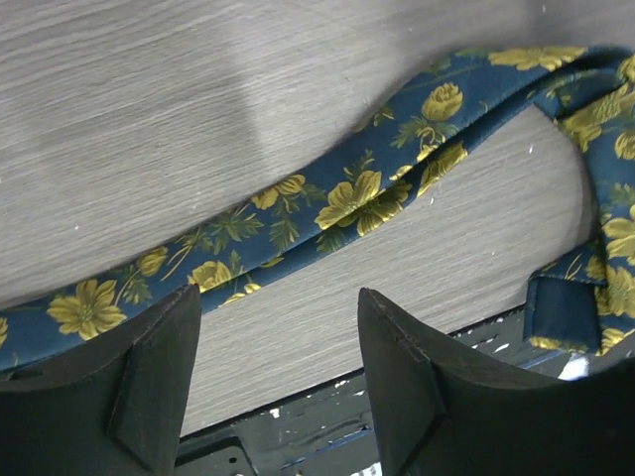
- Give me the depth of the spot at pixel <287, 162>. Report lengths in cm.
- Roughly 25.8cm from the viewpoint.
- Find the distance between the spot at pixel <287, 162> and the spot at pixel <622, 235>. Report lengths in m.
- The distance is about 0.245m.
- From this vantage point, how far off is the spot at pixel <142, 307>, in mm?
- It's about 237mm away.
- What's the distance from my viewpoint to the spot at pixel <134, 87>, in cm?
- It's 21.8cm away.
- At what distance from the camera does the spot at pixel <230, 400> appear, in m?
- Depth: 0.316m.
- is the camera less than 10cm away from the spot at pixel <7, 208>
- no
